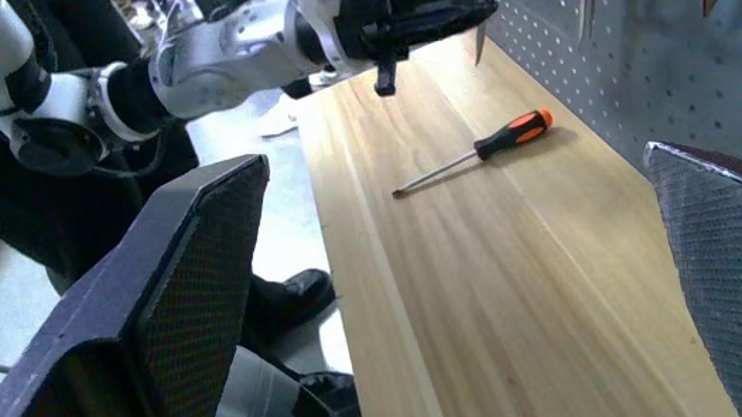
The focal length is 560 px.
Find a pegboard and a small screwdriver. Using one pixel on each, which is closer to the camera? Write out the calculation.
Pegboard: at (728, 82), depth ≈ 33.1 cm
Small screwdriver: at (526, 127), depth ≈ 56.5 cm
Depths: 33.1 < 56.5
Closer: pegboard
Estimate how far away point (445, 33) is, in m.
0.403
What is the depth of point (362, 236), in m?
0.529
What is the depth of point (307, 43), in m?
0.404
